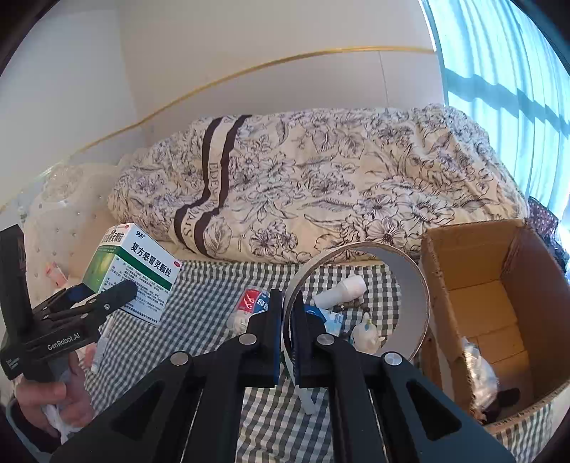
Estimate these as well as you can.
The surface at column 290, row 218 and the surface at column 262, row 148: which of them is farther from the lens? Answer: The surface at column 262, row 148
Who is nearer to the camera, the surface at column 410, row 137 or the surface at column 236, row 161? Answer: The surface at column 410, row 137
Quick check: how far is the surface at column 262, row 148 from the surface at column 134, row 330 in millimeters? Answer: About 688 millimeters
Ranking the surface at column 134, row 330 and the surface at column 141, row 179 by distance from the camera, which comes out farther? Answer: The surface at column 141, row 179
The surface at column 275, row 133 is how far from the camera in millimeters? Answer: About 717 millimeters
